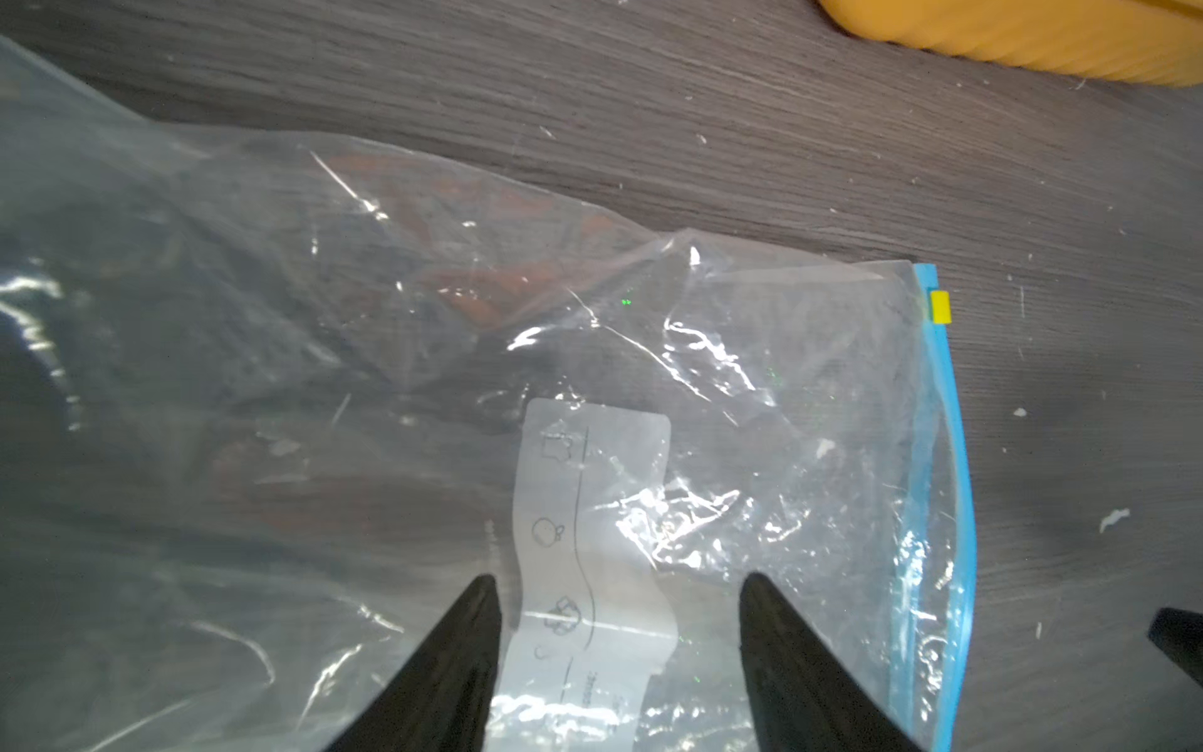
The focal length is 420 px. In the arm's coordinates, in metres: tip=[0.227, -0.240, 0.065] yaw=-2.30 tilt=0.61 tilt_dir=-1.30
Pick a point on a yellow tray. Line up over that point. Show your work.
Yellow tray: at (1096, 35)
Spot straight below the gripper: (560, 526)
Offset right in the picture ≈ 0.232 m
Offset up in the picture ≈ 0.188 m
Picture right, in the arm's axes = (cos(yaw), sin(yaw)) = (cos(-2.30), sin(-2.30)) = (-0.666, -0.746)
Picture up, in the arm's axes = (-sin(yaw), cos(yaw)) = (0.746, -0.666)
Move = offset right × picture right + offset up × picture up = 0.232 × (-0.666, -0.746) + 0.188 × (0.746, -0.666) = (-0.014, -0.298) m
Goal = tip + move = (0.227, -0.240) + (-0.014, -0.298) = (0.213, -0.538) m
Distance to move = √((-0.014)² + (-0.298)²) = 0.298 m
Already lined up (within 0.02 m)? 0.298 ≥ 0.02, so no
